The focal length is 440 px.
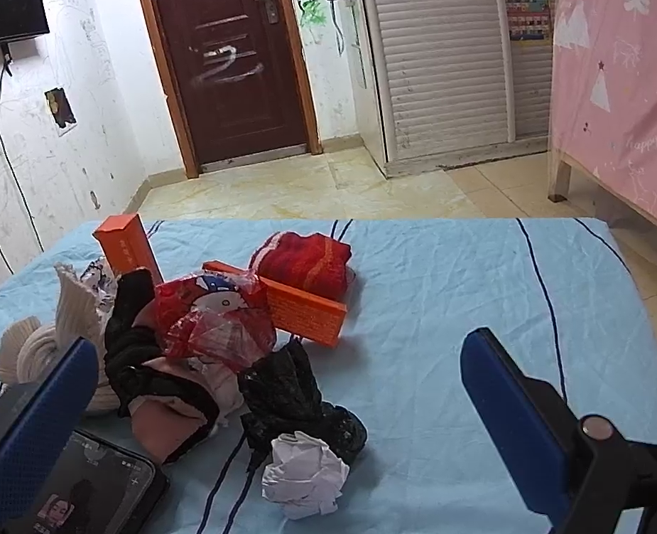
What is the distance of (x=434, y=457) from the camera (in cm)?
19.7

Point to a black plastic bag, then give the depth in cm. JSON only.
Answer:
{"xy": [295, 399], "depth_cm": 18.4}

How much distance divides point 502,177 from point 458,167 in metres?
0.273

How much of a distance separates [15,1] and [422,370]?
1.852 metres

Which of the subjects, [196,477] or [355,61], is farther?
[355,61]

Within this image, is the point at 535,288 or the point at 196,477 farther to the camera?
the point at 535,288

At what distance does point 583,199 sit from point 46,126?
2437 millimetres

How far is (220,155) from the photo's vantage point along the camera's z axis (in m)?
2.755

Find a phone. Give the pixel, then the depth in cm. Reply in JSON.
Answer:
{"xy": [74, 520], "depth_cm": 15.1}

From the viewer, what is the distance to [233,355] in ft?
0.675

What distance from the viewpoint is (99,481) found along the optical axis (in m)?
0.171

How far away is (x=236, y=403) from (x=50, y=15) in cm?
218.1

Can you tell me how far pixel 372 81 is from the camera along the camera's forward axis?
80.89 inches

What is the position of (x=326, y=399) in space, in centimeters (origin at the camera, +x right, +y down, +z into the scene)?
(0.0, 7.5, 24.0)

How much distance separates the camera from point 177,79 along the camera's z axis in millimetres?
2435

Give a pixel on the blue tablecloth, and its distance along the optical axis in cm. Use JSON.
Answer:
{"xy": [472, 299], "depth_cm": 29.0}

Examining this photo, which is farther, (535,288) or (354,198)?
(354,198)

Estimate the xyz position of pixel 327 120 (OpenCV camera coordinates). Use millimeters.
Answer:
(2, -938, 2704)

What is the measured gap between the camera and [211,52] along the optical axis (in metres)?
2.383

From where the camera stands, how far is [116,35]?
2.172 metres

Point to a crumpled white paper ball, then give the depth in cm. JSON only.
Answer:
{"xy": [301, 470], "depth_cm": 16.4}
